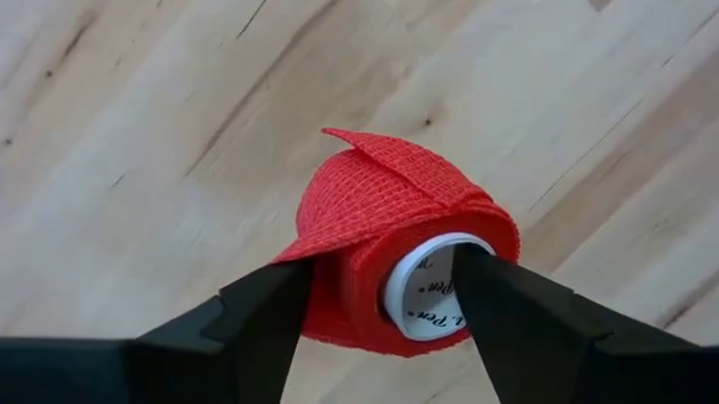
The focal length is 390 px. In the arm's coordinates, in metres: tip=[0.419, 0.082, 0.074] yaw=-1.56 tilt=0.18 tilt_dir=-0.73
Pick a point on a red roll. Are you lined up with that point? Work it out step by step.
Red roll: pixel (389, 197)
Going straight down, the gripper lands at: (375, 259)
Offset right in the image ≈ 0.001 m
Offset up in the image ≈ 0.020 m
Image right, in the arm's axes = (cos(yaw), sin(yaw)) = (cos(-1.56), sin(-1.56)) = (0.011, -1.000)
Image up, in the arm's axes = (-sin(yaw), cos(yaw)) = (1.000, 0.011)
Move = offset right * image right + offset up * image up = 0.001 * (0.011, -1.000) + 0.020 * (1.000, 0.011) = (0.020, -0.001) m
Goal = tip + move = (0.419, 0.082) + (0.020, -0.001) = (0.439, 0.081) m
Length of the move = sqrt(0.020^2 + (-0.001)^2) = 0.02002 m
Lined up (within 0.02 m)? 0.02002 >= 0.02, so no
